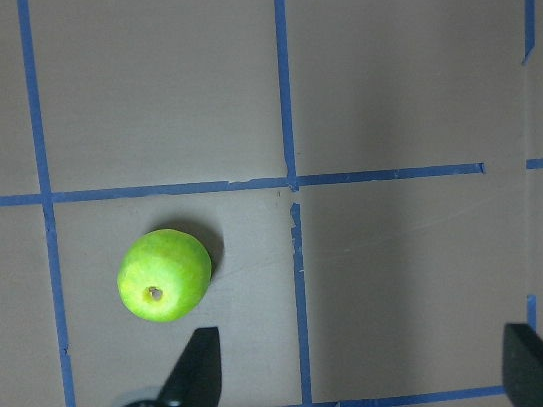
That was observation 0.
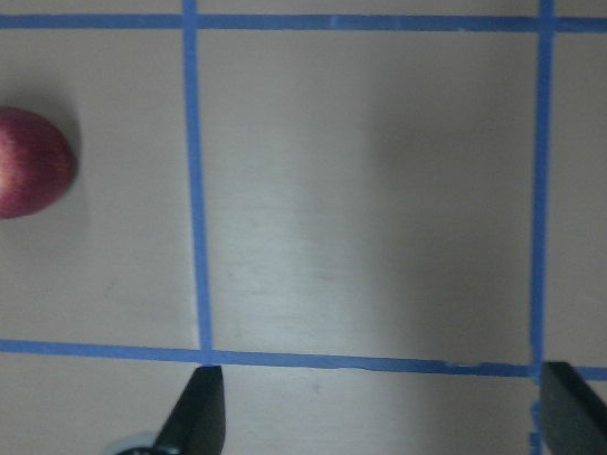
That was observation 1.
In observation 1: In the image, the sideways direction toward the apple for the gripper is left.
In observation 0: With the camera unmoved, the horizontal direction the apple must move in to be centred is right.
